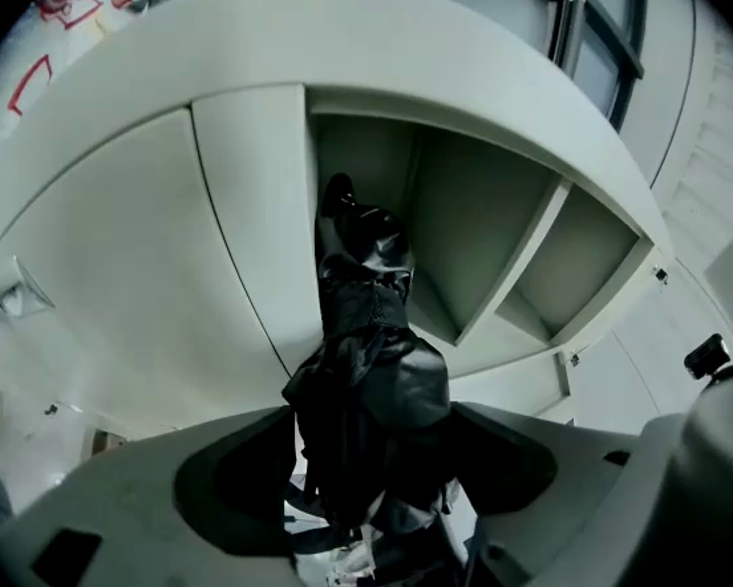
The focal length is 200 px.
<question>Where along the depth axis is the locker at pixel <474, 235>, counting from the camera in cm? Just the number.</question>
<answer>23.6</answer>
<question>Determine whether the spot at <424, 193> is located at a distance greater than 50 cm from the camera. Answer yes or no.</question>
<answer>no</answer>
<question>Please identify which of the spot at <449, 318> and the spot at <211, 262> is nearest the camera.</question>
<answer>spot at <211, 262></answer>
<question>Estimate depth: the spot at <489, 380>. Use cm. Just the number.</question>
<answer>25.1</answer>
